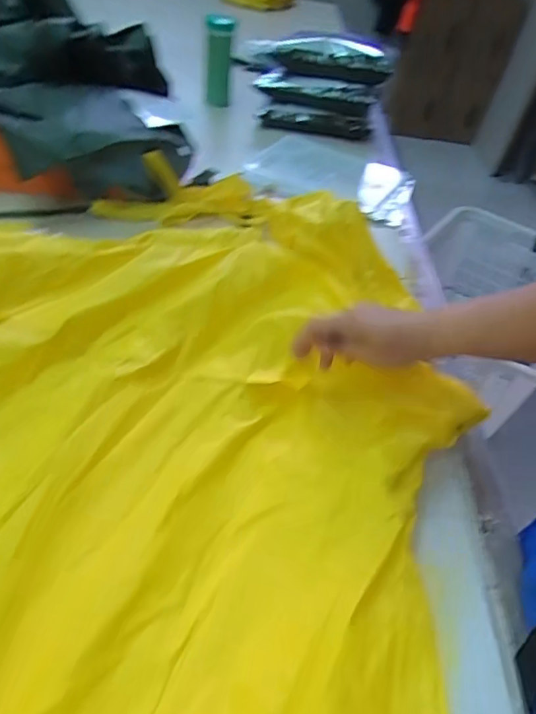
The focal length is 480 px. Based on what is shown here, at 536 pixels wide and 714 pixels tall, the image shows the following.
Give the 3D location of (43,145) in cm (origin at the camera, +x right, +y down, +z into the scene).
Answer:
(-33.9, -31.9, 72.6)

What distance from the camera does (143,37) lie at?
1.02 m

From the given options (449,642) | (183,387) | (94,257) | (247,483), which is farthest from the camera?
(94,257)

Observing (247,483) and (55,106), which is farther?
(55,106)

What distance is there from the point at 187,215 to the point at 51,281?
31.2 cm

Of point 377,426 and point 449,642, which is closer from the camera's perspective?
point 449,642

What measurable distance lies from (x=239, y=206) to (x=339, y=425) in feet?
1.69

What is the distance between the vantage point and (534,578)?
0.41 meters

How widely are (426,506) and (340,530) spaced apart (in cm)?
11.1

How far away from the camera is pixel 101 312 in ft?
1.85

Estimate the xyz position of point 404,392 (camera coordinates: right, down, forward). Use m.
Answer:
(0.141, 0.037, 0.496)

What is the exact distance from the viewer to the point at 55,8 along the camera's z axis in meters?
0.91

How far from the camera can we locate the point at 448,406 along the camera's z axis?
0.48m

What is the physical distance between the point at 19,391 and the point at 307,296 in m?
0.34

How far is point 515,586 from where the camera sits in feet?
1.46

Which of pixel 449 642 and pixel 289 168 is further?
pixel 289 168

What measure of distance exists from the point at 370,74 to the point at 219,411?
995 millimetres

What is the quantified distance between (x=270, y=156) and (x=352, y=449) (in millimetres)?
795

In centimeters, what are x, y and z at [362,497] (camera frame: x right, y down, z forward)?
(8.6, 12.8, 44.1)

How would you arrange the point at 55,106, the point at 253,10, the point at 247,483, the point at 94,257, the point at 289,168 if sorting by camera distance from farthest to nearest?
the point at 253,10 > the point at 289,168 > the point at 55,106 > the point at 94,257 > the point at 247,483

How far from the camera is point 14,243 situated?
0.60 meters

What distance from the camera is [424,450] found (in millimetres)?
460

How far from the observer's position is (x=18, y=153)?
731 mm
